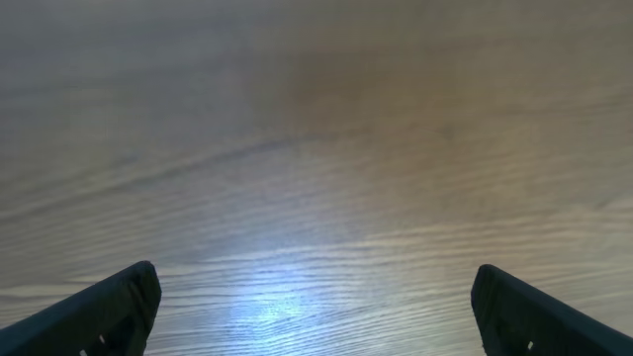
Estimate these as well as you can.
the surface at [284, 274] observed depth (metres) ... 0.35
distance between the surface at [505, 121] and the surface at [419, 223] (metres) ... 0.16
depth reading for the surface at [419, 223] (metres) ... 0.37
